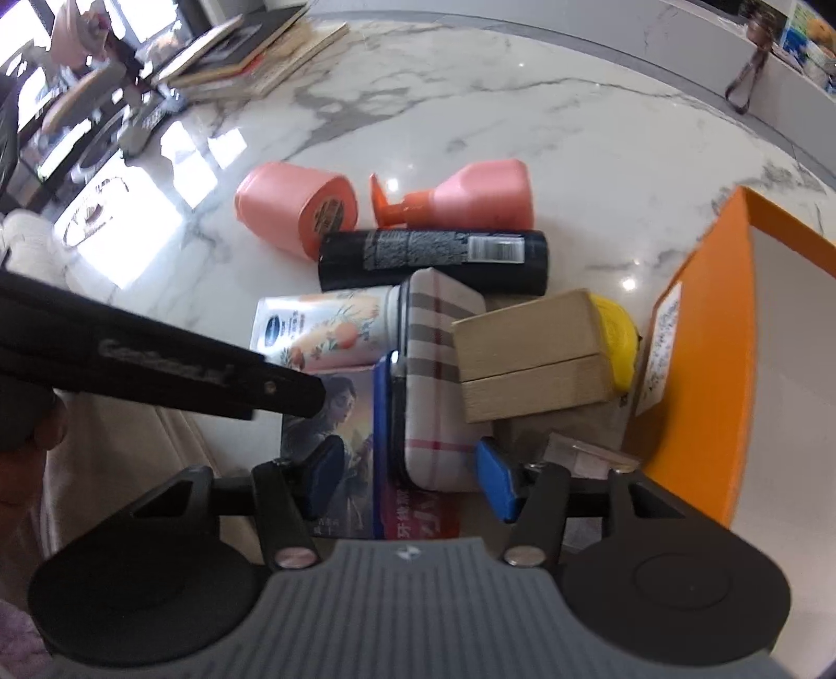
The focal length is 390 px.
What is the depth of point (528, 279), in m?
0.208
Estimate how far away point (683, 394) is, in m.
0.129
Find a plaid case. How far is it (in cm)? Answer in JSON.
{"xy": [439, 444], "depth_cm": 15.7}
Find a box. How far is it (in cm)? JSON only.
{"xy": [532, 356], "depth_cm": 14.5}
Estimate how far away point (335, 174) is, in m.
0.225
